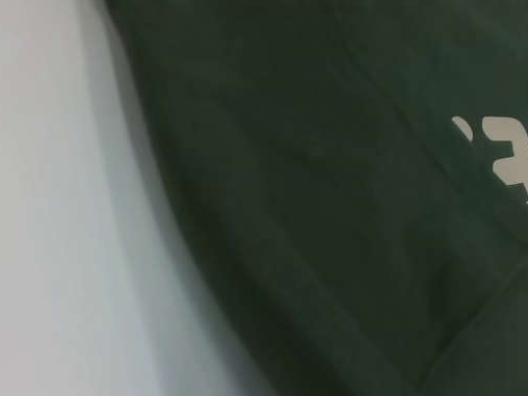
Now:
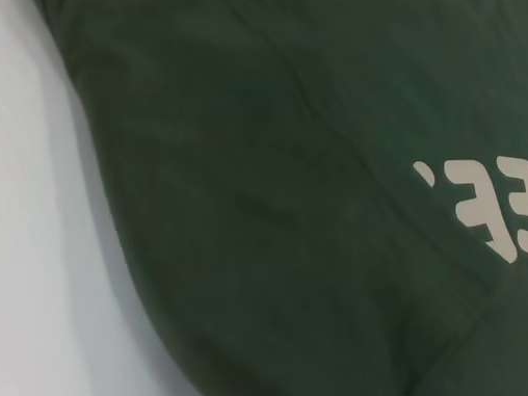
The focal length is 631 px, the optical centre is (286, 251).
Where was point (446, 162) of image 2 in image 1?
[484, 118]
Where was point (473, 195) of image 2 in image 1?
[511, 154]
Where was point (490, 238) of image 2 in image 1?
[527, 198]
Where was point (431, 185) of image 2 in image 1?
[470, 140]
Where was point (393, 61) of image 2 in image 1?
[432, 12]
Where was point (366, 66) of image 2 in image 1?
[405, 15]
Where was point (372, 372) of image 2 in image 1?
[411, 325]
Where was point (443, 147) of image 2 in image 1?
[479, 102]
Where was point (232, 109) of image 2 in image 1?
[271, 52]
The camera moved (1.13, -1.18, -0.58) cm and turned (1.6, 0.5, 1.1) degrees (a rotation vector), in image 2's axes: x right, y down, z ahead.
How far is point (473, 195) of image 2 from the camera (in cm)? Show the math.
Same point in image 1: (511, 154)
Lens distortion: small
With the camera's turn undone = (511, 154) rotated by (-1.6, -0.5, -1.1) degrees = (502, 168)
Shift in x = 502 − 473 = 29 px
Pixels from centre = 502 − 286 = 216 px
Depth = (focal length × move right − pixels from centre × move ahead) / shift = (631 × 1.13 − 216 × (-0.58)) / 29 = (713.03 − (-125.28)) / 29 = 838.31 / 29 = 28.9 cm
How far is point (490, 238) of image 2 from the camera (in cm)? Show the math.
Same point in image 1: (527, 198)
Lens distortion: small
With the camera's turn undone = (527, 198) rotated by (-1.6, -0.5, -1.1) degrees = (519, 211)
Shift in x = 519 − 490 = 29 px
Pixels from centre = 519 − 286 = 233 px
Depth = (focal length × move right − pixels from centre × move ahead) / shift = (631 × 1.13 − 233 × (-0.58)) / 29 = (713.03 − (-135.14)) / 29 = 848.17 / 29 = 29.2 cm
